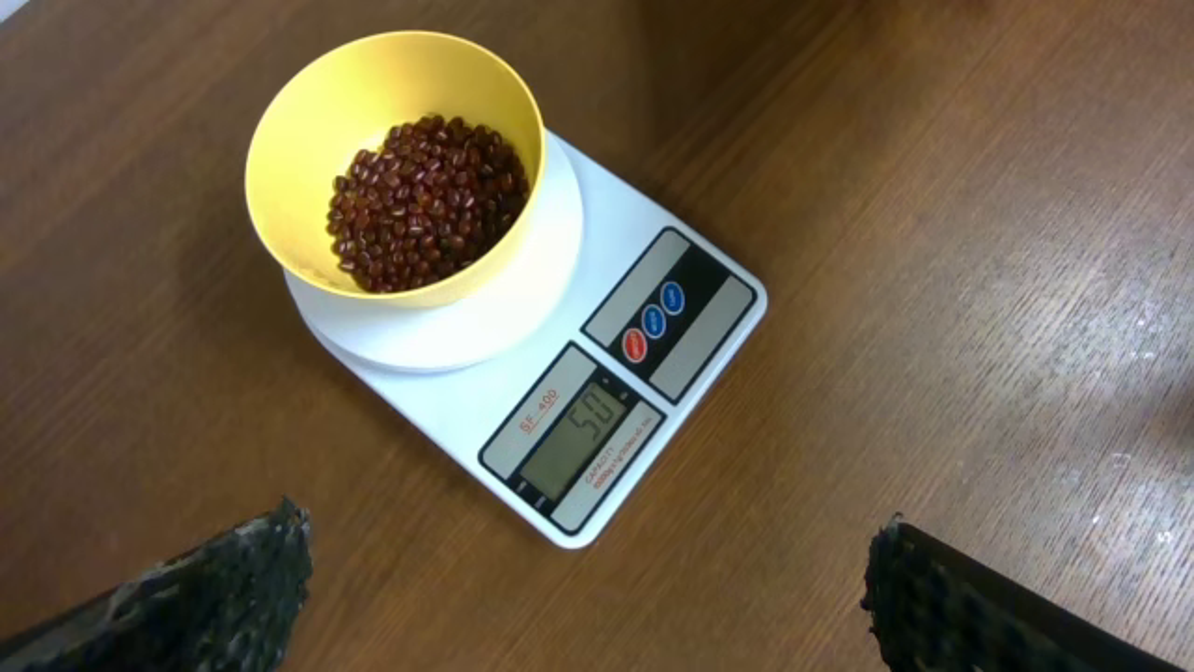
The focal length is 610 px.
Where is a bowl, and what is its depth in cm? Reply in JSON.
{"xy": [392, 77], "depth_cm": 26.6}
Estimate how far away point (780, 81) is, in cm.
33.7
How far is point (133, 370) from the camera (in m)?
0.31
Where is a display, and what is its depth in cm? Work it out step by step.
Location: (586, 422)
Opposite edges: (536, 488), (609, 394)
Size in the image = √((609 − 536)² + (488 − 394)²) = 119 px
Physical size ≈ 5.2 cm
Distance from the camera = focal length × physical size ÷ size in the image = 610 × 5.2 ÷ 119 = 26.7 cm
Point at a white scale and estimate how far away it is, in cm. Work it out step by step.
Location: (549, 374)
Opposite edges: (422, 431), (619, 180)
Size in the image = √((619 − 422)² + (431 − 180)²) = 319 px
Physical size ≈ 15.1 cm
Distance from the camera = focal length × physical size ÷ size in the image = 610 × 15.1 ÷ 319 = 28.9 cm
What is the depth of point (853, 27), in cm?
34.6
